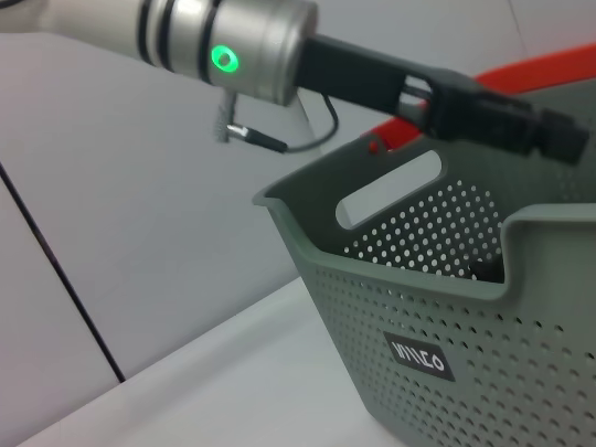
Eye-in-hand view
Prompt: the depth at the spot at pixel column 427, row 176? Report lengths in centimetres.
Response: 75.9

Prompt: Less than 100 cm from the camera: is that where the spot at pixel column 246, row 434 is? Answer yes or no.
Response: Yes.

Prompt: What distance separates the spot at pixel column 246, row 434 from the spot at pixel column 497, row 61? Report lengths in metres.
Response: 0.393

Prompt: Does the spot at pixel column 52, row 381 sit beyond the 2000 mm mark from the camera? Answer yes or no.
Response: No.

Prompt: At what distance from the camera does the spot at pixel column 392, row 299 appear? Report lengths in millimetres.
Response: 352

